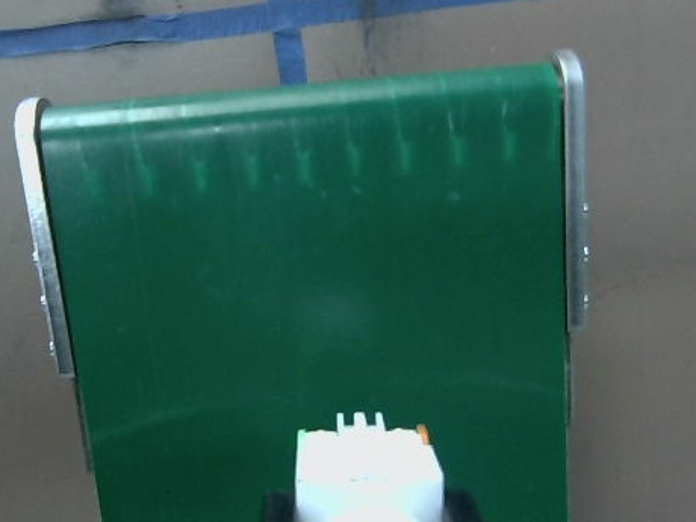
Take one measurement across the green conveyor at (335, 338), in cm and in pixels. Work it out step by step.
True size ≈ 15.3 cm
Opposite edges: (60, 359), (565, 321)
Size in pixels = sqrt((565 - 60)^2 + (359 - 321)^2) = 506 px
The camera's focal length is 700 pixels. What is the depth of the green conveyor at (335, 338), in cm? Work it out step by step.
Depth = focal length * true size / size in pixels = 700 * 15.3 / 506 = 21.2 cm
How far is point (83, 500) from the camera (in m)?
0.297
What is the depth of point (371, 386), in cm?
21.5
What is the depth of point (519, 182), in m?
0.204
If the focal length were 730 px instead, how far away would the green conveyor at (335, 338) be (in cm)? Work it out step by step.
Depth = focal length * true size / size in pixels = 730 * 15.3 / 506 = 22.1 cm
